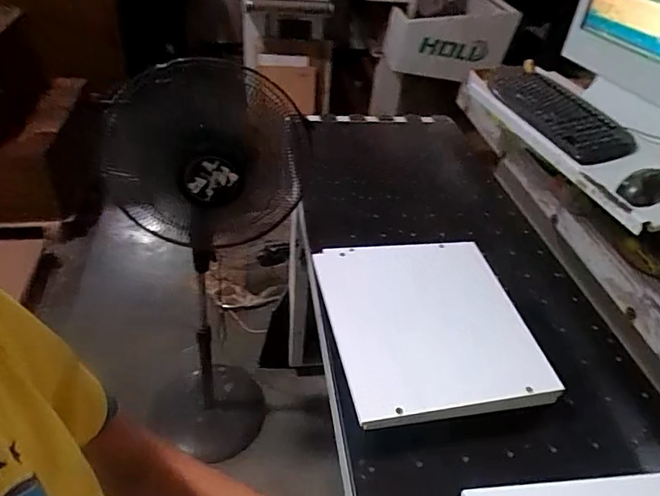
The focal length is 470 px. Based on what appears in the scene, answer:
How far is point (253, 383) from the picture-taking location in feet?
5.677

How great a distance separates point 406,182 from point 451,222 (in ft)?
0.613

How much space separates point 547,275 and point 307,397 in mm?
962

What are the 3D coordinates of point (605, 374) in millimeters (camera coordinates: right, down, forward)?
(517, 237, 888)

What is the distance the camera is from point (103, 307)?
6.806 ft

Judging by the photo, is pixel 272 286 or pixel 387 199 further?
pixel 272 286

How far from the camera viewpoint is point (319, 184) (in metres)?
1.314

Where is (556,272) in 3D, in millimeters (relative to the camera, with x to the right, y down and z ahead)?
(502, 54, 1046)

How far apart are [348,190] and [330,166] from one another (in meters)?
0.110

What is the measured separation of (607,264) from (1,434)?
1075 mm

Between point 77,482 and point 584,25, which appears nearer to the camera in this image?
point 77,482

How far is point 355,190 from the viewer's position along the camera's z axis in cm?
128.5

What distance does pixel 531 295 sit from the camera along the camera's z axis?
103.4cm

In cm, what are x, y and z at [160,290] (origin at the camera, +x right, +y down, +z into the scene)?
(-74.5, 18.5, 207.6)

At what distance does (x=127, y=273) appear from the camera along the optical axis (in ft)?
6.993

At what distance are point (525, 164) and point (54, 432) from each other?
1.239 metres

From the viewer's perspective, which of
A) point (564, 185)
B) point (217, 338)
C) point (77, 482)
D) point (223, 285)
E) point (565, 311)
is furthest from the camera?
point (223, 285)

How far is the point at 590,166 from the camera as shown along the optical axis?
93.9 cm

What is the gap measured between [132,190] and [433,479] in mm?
824

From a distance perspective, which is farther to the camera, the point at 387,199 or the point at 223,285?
the point at 223,285

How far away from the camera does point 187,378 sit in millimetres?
1837

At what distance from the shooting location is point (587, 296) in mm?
1020

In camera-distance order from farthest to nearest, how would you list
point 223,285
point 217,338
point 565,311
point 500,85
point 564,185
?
point 223,285 → point 217,338 → point 500,85 → point 564,185 → point 565,311
